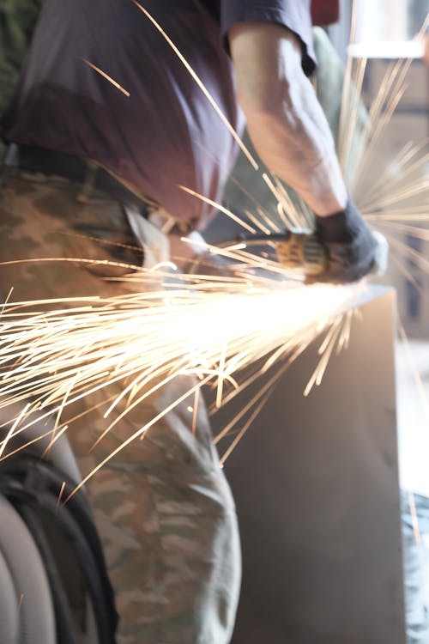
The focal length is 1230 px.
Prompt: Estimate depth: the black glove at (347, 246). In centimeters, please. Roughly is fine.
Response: Roughly 180 cm.

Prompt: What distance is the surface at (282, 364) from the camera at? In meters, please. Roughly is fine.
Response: Roughly 1.99 m.

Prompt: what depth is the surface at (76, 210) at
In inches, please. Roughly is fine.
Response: Roughly 67 in.

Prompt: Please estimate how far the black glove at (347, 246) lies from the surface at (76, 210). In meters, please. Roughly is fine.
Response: Roughly 0.40 m.

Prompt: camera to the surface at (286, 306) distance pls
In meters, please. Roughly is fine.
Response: Roughly 1.97 m.

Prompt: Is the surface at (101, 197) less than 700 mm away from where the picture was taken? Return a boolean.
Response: False

